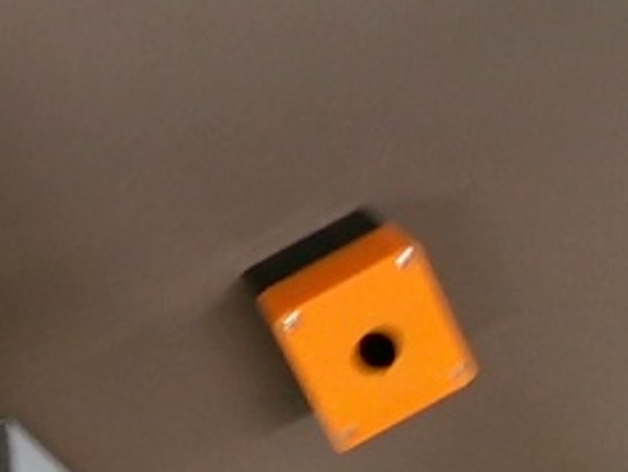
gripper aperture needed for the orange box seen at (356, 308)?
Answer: 7.6 centimetres
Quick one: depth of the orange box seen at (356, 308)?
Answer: 46.5 centimetres
